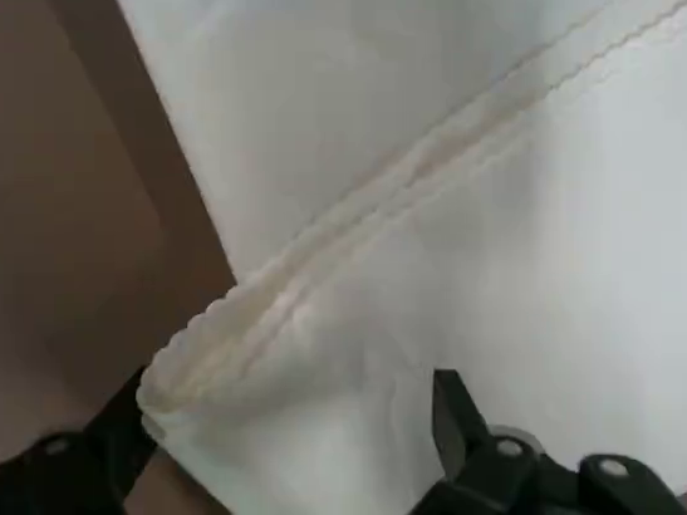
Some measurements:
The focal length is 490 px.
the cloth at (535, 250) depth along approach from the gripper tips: 3.2 centimetres
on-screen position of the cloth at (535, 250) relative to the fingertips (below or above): Above
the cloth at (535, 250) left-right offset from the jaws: Right: 8.5 centimetres
